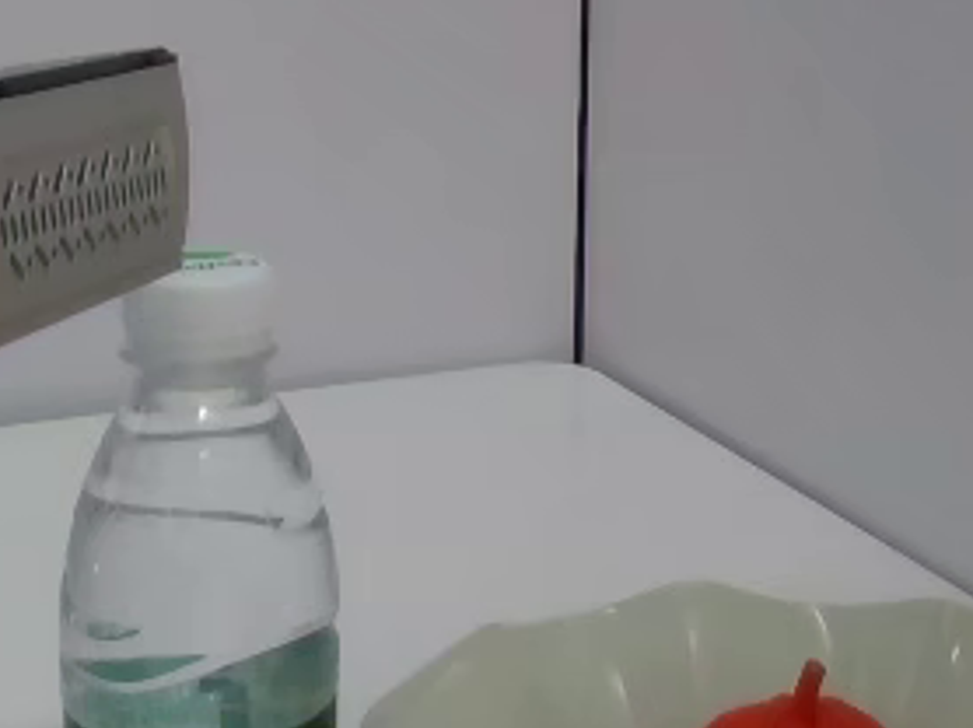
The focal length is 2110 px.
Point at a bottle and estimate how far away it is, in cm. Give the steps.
Pixel: (201, 645)
Edge pixels: (61, 624), (334, 624)
Apparent size = 334 - 61 = 273 px
True size ≈ 5.7 cm
Distance from the camera = focal length × true size / apparent size = 2110 × 5.7 / 273 = 44.1 cm
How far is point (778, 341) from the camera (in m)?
0.833
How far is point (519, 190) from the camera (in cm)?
96.4
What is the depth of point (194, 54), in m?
0.886
